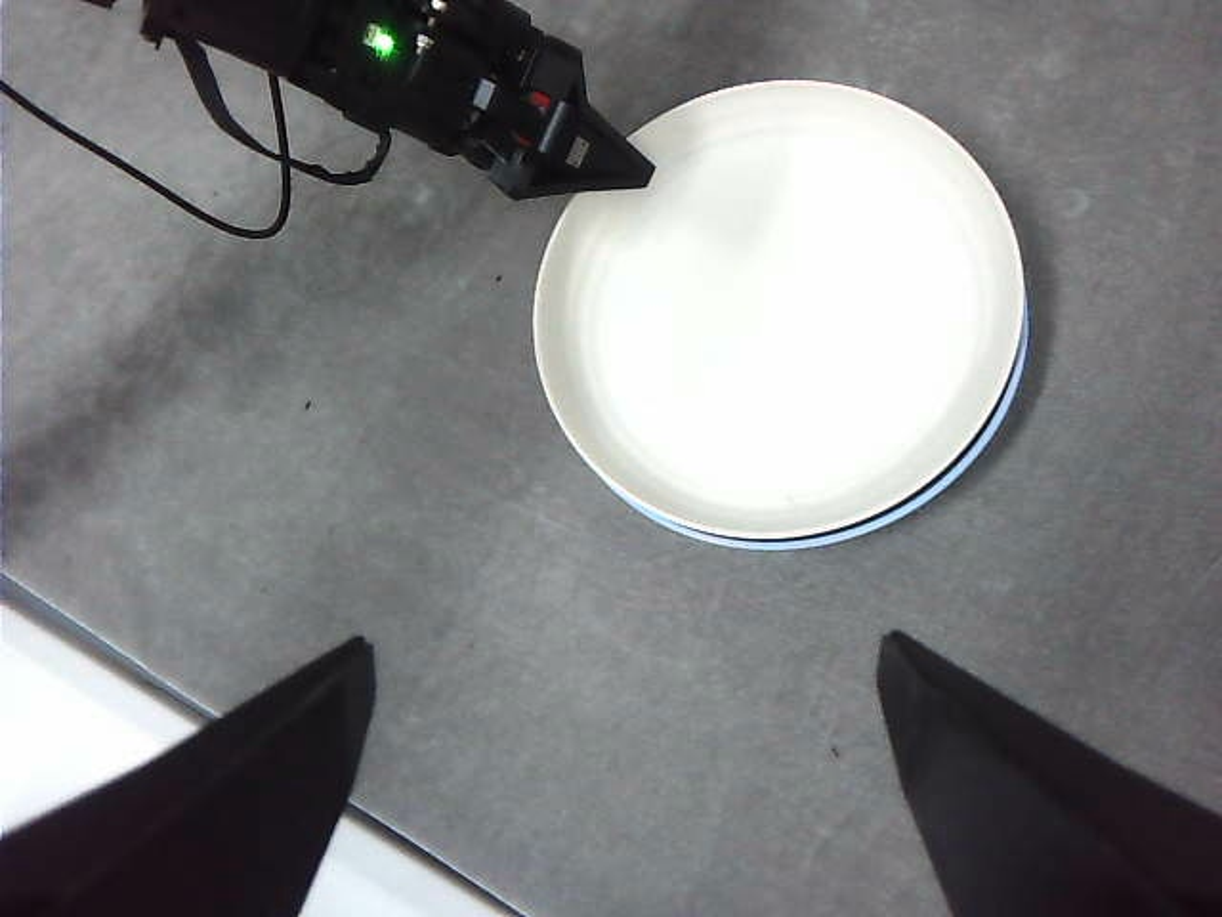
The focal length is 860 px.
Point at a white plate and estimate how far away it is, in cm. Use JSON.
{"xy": [778, 329], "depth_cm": 39.3}
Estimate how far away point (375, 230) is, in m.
0.486
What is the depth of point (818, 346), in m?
0.386
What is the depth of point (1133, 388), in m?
0.347
